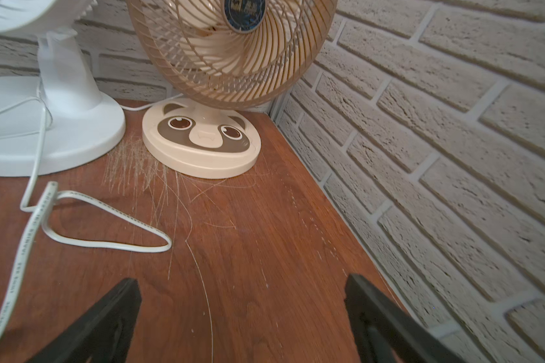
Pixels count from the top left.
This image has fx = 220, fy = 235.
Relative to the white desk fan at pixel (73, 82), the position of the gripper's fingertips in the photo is lower.
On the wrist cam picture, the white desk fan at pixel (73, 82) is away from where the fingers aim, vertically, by 5.2 centimeters up.
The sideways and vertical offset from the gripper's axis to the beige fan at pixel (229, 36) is 2.4 centimeters left and 10.3 centimeters up.
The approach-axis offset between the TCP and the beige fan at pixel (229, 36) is 24.1 centimeters.
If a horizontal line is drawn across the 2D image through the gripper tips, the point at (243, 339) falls below it.
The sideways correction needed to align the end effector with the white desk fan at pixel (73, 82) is 24.2 centimeters left.
